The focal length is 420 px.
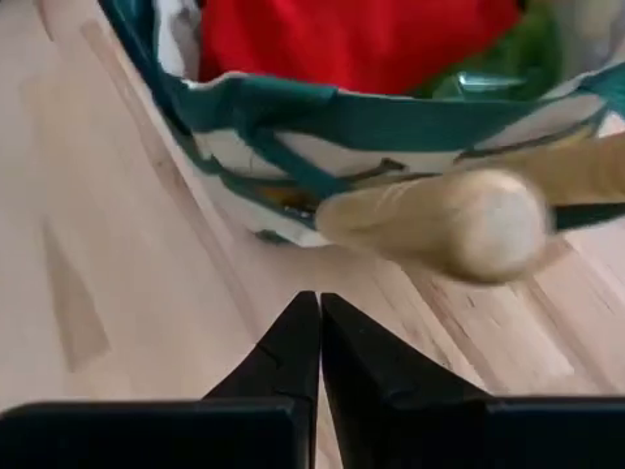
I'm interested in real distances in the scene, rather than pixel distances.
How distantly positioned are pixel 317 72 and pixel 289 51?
1.4cm

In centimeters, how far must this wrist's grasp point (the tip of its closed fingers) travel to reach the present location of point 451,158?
6.8

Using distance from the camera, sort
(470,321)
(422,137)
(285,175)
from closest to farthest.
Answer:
(422,137)
(285,175)
(470,321)

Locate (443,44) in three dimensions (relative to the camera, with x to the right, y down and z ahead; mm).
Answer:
(51, -74, 169)

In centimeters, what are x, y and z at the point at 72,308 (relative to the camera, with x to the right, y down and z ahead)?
(-16.2, 5.0, 27.4)

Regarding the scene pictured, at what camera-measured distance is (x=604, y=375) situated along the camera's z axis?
9.01 inches

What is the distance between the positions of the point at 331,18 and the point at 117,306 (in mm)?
217

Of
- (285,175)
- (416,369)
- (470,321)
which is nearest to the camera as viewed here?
(416,369)

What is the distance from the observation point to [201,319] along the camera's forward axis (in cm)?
26.2

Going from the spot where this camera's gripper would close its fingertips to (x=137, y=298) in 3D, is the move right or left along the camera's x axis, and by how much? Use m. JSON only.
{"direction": "left", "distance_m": 0.119}

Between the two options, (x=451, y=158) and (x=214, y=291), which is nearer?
(x=451, y=158)

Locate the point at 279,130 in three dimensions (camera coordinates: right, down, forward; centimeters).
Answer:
(-1.1, -3.4, 14.0)

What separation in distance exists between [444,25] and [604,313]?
180mm

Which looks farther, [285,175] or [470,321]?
[470,321]

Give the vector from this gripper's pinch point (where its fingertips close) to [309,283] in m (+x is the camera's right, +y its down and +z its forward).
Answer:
(-0.006, 0.011, 0.152)

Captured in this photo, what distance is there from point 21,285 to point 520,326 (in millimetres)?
323

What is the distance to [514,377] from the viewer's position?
233mm

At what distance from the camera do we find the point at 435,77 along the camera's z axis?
17.6 centimetres

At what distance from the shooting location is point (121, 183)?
30.1 cm

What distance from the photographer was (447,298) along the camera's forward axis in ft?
0.821

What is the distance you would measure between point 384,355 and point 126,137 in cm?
30.2

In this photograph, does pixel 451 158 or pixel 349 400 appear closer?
pixel 349 400

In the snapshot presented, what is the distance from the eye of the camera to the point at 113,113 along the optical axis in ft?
1.059

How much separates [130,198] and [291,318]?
247 mm

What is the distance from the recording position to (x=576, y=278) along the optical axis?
0.809 feet

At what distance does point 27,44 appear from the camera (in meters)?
0.360

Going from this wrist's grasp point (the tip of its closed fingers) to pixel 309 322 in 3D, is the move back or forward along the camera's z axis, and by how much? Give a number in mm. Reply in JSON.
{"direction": "back", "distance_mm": 24}
